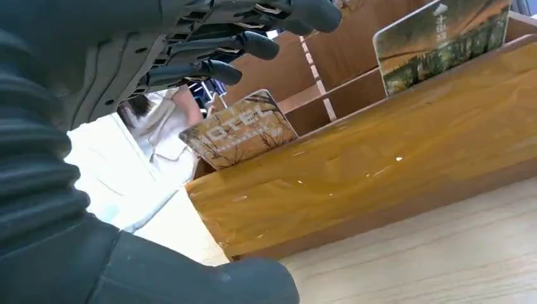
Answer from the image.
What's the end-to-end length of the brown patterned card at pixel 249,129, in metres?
0.054 m
